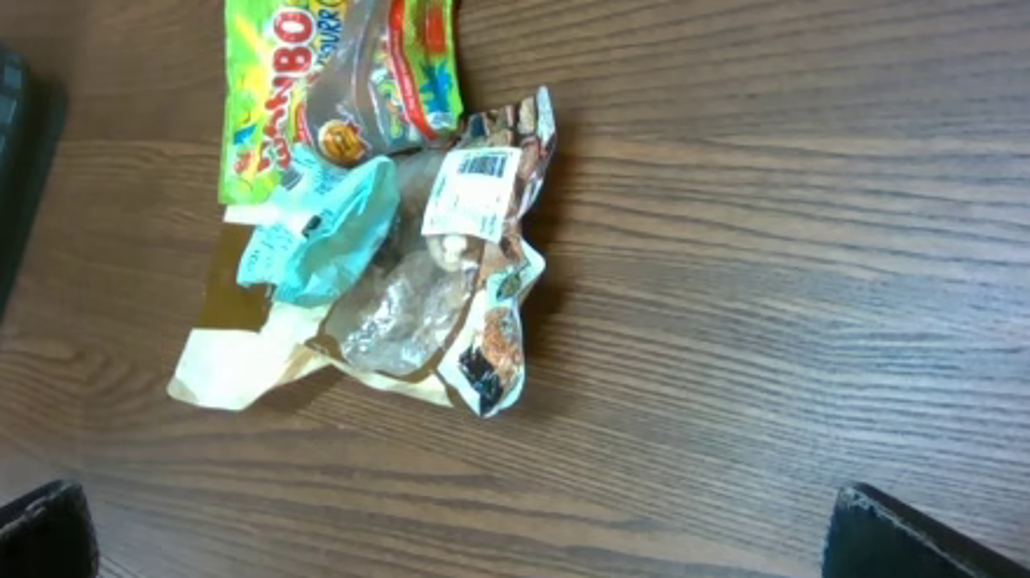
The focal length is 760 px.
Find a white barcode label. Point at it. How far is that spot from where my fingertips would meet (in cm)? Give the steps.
Where the fingertips would meet: at (452, 522), depth ≈ 9.5 cm
White barcode label: at (469, 193), depth ≈ 35.1 cm
Ahead = object depth − fingertip depth = 35.1 − 9.5 = 25.6 cm
Right of the fingertips ≈ 0.7 cm
Down from the fingertips ≈ -5.8 cm
Distance = √(ahead² + right² + down²) = √(25.6² + 0.7² + (-5.8)²) = 26.3 cm
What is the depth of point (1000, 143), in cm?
26.8
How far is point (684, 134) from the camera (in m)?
0.335
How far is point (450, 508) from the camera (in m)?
0.357
